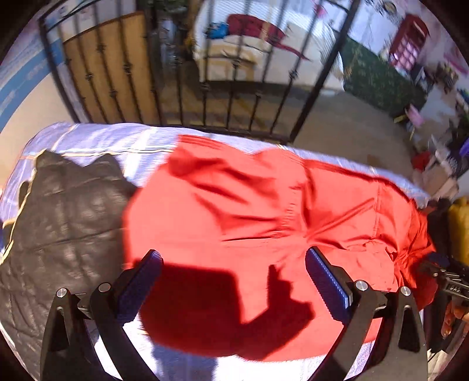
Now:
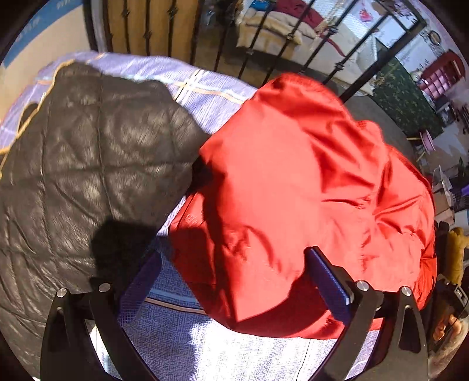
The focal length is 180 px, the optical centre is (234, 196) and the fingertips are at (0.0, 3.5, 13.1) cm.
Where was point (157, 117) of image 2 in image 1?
[99, 198]
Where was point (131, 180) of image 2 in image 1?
[91, 246]
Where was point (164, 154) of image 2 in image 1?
[107, 224]
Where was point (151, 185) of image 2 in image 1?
[104, 246]
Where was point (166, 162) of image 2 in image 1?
[110, 229]
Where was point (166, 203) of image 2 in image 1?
[116, 257]
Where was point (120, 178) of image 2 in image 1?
[84, 244]
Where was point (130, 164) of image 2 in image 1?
[87, 235]
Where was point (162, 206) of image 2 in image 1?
[114, 260]
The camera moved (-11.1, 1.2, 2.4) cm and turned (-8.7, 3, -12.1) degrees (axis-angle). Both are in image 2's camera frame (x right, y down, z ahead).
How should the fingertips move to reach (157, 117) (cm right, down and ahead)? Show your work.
In image 1: (99, 198)
Lens distortion: too large to triangulate
Depth by eye ≈ 15.5 cm
Right of the camera ≈ -7.7 cm
Down from the camera ≈ -7.8 cm
From the fingertips = (right, down, depth) − fingertips = (-7.7, -7.8, 15.5) − (0.0, 3.5, 13.1) = (-7.7, -11.3, 2.4) cm
Between the fingers? no
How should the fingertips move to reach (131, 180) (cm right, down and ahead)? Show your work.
In image 1: (91, 246)
Lens distortion: too large to triangulate
Depth by eye ≈ 14.3 cm
Right of the camera ≈ -9.3 cm
Down from the camera ≈ -1.4 cm
From the fingertips = (right, down, depth) − fingertips = (-9.3, -1.4, 14.3) − (0.0, 3.5, 13.1) = (-9.3, -4.9, 1.2) cm
Between the fingers? no
